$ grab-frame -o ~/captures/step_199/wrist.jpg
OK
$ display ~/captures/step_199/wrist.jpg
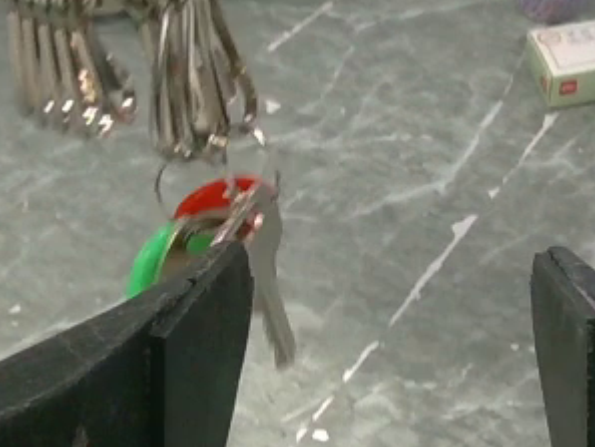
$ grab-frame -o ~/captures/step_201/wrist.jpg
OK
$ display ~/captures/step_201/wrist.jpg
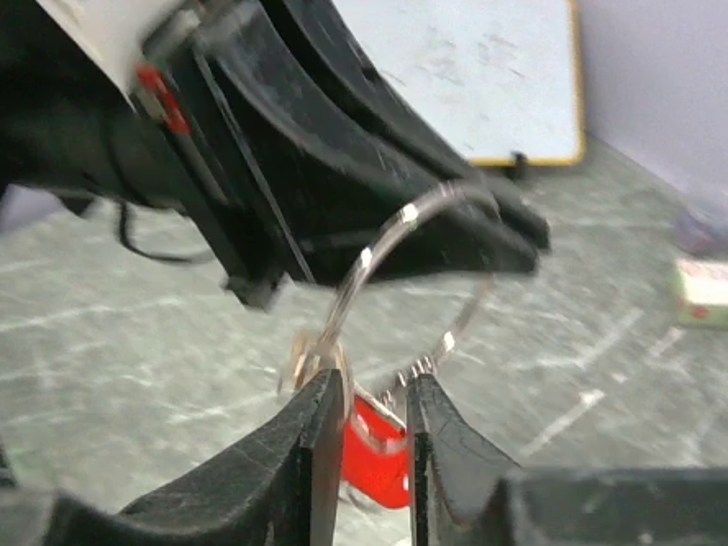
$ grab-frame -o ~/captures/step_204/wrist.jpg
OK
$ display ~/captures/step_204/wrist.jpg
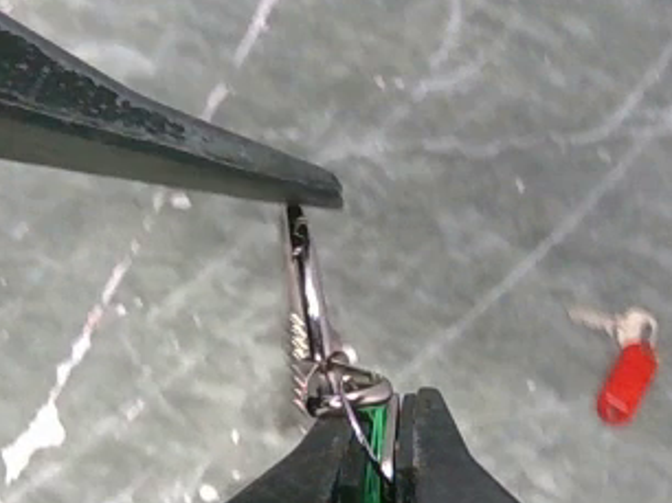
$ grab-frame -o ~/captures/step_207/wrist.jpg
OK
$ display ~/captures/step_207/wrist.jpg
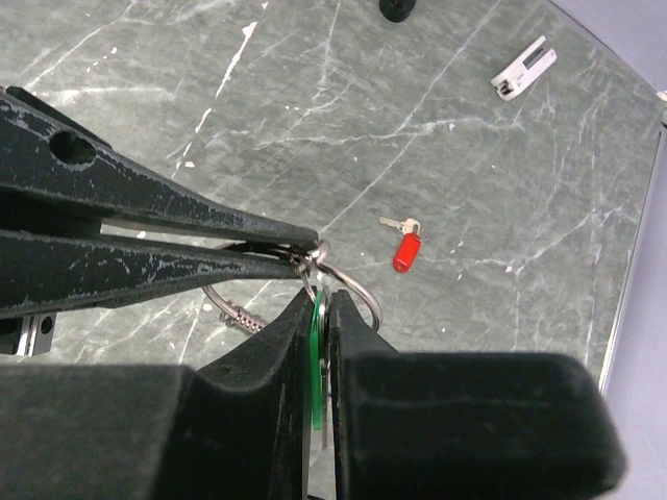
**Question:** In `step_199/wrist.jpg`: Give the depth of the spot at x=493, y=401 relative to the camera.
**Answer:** Around 43.3cm

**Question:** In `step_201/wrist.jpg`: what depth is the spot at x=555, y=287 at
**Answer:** Around 63.0cm

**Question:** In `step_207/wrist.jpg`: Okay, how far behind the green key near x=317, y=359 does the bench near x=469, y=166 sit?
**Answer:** Around 39.9cm

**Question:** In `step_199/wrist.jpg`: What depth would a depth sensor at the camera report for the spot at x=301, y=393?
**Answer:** Around 45.2cm

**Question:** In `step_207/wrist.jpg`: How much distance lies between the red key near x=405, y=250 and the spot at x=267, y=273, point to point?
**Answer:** Around 34.9cm

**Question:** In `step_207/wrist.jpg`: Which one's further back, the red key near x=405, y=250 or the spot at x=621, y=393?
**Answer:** The spot at x=621, y=393

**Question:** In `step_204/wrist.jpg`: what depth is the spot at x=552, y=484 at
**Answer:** Around 43.6cm

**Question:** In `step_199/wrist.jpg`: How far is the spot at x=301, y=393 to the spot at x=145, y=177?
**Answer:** Around 20.0cm

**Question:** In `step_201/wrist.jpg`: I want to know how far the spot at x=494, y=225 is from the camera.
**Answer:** Around 20.7cm

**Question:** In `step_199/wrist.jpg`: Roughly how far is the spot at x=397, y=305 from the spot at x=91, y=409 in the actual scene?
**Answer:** Around 40.4cm

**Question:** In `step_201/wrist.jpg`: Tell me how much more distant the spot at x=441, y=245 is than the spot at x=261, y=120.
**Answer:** Around 3.1cm

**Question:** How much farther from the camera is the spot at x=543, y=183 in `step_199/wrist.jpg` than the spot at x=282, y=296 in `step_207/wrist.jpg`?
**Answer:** 10.1cm

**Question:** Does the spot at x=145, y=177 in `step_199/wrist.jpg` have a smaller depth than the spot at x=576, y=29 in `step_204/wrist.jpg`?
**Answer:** No

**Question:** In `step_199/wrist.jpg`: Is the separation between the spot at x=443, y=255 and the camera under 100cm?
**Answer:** Yes

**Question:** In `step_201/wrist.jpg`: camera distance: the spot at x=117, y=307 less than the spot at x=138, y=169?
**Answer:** No

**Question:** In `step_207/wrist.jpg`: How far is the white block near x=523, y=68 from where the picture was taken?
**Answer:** Around 52.4cm

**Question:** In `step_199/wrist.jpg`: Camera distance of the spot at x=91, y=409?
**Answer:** Around 8.4cm

